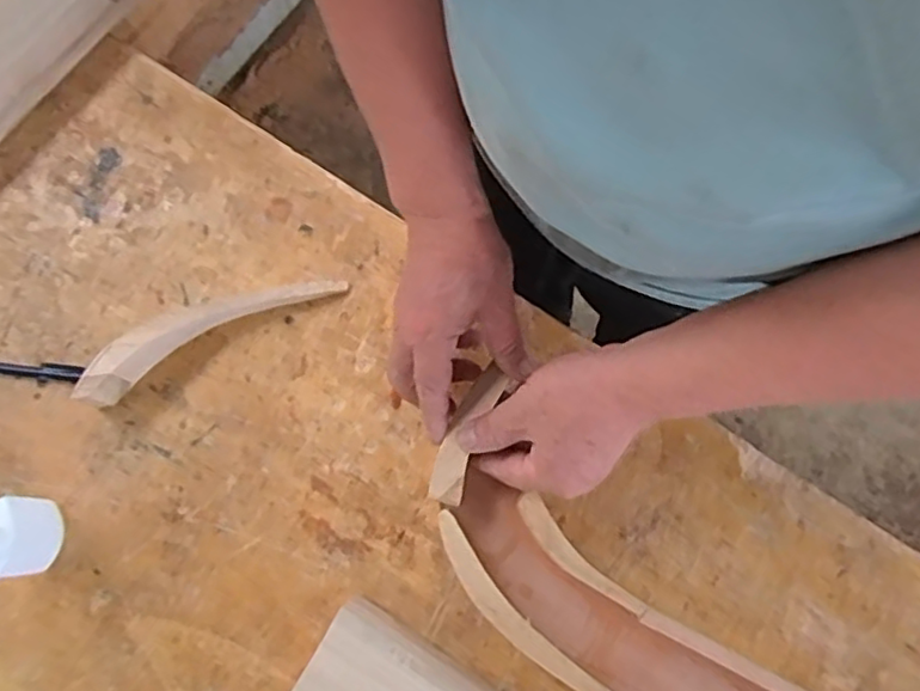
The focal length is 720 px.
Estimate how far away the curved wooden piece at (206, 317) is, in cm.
53.5
